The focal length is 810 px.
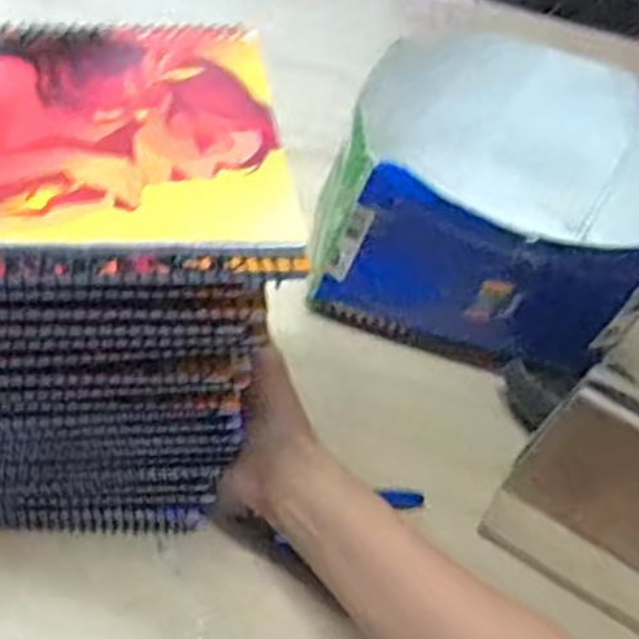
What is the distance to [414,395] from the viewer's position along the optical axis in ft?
1.964

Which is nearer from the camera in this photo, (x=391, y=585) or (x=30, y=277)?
(x=30, y=277)

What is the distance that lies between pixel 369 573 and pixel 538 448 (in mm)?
168

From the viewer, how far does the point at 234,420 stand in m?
0.414

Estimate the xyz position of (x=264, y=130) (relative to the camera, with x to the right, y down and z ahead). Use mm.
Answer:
(-26, -83, 371)

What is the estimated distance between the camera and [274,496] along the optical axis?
42.4 cm

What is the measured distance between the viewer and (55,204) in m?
0.313

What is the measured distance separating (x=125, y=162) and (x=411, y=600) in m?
0.245

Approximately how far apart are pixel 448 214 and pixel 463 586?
0.230m

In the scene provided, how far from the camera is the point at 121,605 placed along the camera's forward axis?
1.465 feet

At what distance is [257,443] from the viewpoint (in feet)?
1.391

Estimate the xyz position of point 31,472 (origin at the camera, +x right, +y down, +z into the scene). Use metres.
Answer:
(-0.154, 0.082, 0.412)

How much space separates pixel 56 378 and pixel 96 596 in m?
0.168

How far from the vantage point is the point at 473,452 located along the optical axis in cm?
58.1

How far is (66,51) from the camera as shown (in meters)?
0.376

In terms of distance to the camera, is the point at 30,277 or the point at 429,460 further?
the point at 429,460

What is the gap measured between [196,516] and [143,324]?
7.22 inches

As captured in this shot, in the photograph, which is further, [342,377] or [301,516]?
[342,377]

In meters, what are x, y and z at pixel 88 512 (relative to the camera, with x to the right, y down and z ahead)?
(-0.134, 0.113, 0.453)

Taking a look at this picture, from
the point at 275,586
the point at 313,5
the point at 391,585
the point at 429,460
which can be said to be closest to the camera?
the point at 391,585

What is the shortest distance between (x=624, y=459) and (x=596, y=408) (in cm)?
3.6

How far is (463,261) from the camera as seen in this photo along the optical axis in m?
0.545

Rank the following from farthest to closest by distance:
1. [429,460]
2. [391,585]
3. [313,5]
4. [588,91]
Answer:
[313,5]
[588,91]
[429,460]
[391,585]
